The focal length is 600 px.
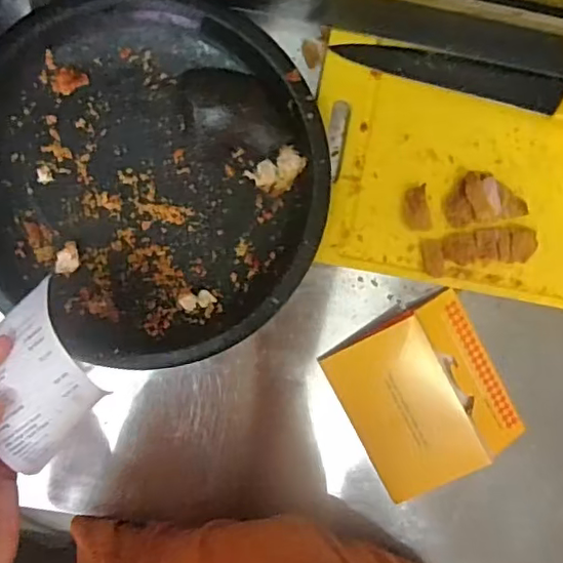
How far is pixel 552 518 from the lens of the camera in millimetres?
674

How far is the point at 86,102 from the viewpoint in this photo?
563mm

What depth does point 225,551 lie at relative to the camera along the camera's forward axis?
19.94 inches

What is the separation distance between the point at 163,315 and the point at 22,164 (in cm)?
19.7

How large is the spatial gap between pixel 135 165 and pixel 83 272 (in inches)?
4.57

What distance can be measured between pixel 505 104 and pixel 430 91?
7.9cm

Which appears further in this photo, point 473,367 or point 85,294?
point 473,367

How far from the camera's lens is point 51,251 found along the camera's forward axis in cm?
56.0

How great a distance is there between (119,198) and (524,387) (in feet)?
1.562

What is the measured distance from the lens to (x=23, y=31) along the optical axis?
20.80 inches

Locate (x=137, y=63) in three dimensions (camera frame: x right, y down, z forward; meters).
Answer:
(-0.137, -0.209, 0.563)

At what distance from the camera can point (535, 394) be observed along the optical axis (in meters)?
0.685

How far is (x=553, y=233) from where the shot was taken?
66.1cm

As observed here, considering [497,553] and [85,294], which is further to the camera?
[497,553]

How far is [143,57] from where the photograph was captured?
56.3cm

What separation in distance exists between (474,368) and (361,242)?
180 millimetres

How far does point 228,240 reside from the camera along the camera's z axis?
59.4 cm

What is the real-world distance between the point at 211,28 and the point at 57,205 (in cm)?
22.3

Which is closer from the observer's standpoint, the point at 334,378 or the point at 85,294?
the point at 85,294

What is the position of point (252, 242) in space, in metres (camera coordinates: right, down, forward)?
(-0.029, -0.038, 0.594)

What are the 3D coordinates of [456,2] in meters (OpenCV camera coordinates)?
(0.142, -0.227, 0.505)
